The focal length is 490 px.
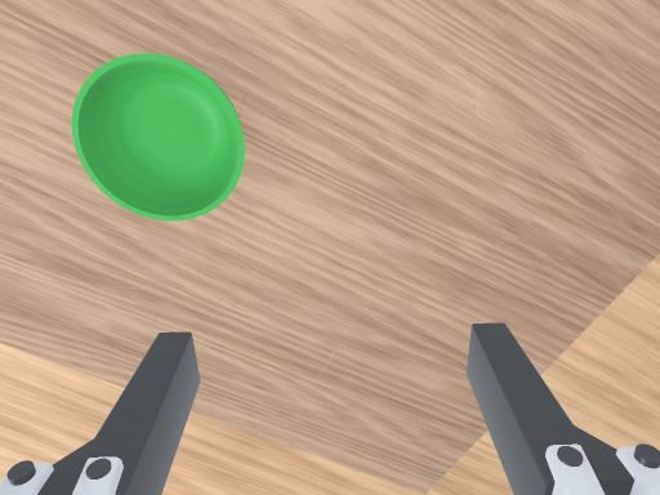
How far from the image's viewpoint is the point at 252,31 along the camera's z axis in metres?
0.24

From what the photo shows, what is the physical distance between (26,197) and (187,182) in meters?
0.10

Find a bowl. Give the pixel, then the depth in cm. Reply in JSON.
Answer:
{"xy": [157, 137], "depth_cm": 25.9}

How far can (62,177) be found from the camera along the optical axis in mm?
273

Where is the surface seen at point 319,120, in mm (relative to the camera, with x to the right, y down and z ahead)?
(-6, -68, 260)

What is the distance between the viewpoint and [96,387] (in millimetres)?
347

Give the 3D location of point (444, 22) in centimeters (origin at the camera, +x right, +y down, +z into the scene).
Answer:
(5.6, -11.0, 23.8)

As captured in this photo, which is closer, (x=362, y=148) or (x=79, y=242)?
(x=362, y=148)

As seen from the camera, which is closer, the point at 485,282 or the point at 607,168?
the point at 607,168

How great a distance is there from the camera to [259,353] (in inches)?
13.15

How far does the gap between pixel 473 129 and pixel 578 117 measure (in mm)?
55

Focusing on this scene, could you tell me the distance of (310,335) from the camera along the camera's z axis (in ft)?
1.07

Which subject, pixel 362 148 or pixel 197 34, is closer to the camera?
pixel 197 34

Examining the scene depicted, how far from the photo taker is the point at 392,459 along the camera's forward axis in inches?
15.18

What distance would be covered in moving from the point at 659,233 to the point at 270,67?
9.75 inches

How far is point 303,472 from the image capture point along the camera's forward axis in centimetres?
39.2

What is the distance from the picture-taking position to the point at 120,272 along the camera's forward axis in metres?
0.30

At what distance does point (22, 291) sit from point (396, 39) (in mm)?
270
